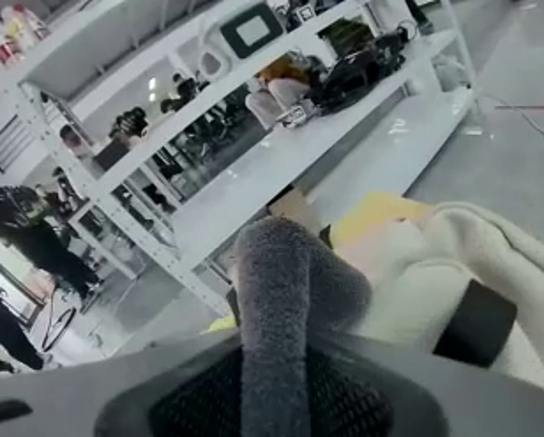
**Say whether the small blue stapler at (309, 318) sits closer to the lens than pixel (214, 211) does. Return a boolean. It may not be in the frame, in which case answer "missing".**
missing

**Can you see the cloth? Return a boolean.**
true

**What's the depth to pixel (497, 268) in m? Roughly is fine. Number only.**
0.11

**Find the distance between pixel (94, 317) and the camera. Give it in m. Roughly is fine. Number only.**
2.11

